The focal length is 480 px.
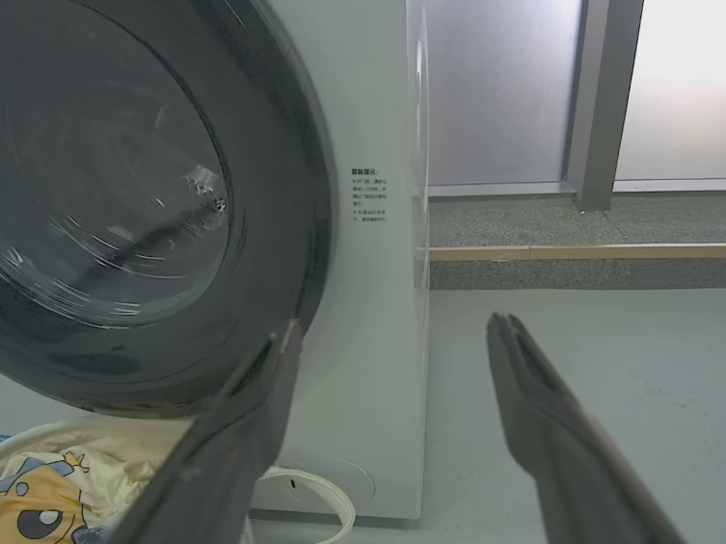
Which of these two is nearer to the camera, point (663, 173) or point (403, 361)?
point (403, 361)

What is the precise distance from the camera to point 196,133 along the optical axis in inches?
16.47

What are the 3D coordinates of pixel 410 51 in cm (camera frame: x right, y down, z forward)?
(3.5, -16.9, 35.7)

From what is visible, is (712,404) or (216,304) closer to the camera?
(216,304)

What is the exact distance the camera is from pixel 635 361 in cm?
89.7

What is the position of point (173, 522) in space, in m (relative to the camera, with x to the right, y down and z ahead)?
(-0.025, 0.033, 0.064)

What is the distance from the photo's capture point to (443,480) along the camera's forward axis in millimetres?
681

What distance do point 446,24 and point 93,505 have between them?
4.288ft

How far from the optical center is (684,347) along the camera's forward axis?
3.022 ft

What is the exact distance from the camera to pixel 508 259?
113.3cm

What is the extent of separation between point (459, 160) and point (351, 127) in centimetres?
112.8

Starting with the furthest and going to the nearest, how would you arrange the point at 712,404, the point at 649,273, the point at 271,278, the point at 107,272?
the point at 649,273 > the point at 712,404 > the point at 107,272 > the point at 271,278

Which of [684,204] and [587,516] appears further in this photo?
[684,204]

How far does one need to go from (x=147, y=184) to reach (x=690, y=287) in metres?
1.203

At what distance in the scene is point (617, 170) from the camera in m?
1.330

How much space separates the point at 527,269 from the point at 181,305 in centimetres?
86.9

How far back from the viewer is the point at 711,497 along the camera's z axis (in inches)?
24.40

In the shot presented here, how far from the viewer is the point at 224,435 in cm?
7.8

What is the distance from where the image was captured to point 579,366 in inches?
35.24

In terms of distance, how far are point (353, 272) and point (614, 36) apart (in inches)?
43.26

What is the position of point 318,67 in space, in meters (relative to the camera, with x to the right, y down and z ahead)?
(-0.035, -0.157, 0.364)

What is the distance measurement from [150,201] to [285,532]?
441mm

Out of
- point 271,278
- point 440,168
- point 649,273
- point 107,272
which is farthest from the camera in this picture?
point 440,168
